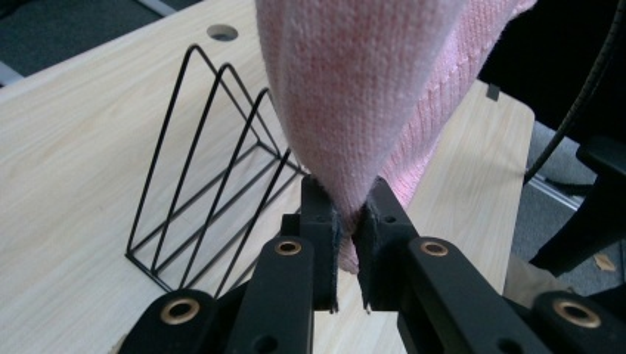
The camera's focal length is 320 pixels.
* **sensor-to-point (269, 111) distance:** 44.1 centimeters
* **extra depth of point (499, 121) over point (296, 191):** 16.7 centimeters
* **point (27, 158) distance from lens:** 32.8 centimeters
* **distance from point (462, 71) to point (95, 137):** 39.4 centimeters
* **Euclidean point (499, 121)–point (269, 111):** 39.1 centimeters
